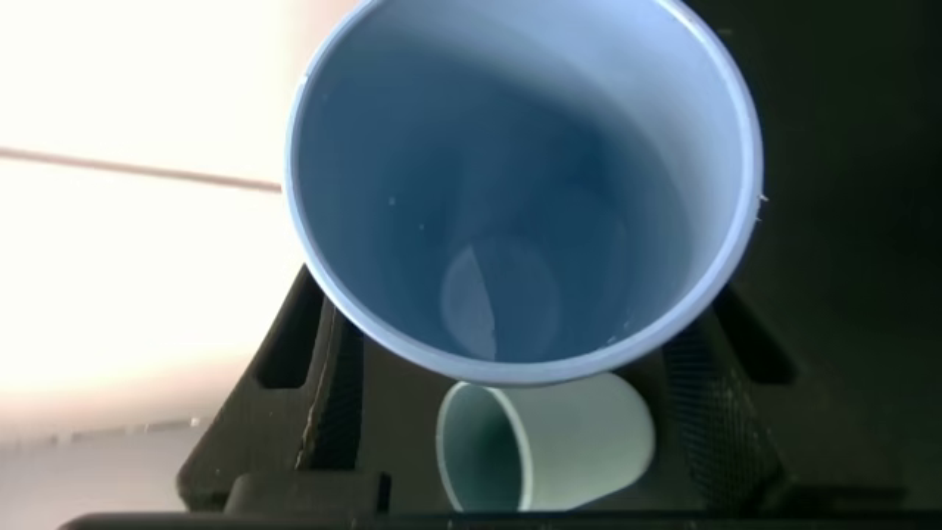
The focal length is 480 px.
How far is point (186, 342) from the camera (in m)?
0.582
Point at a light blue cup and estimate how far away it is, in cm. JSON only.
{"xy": [524, 170], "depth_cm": 13.3}
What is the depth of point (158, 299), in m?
0.528
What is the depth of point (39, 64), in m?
0.327
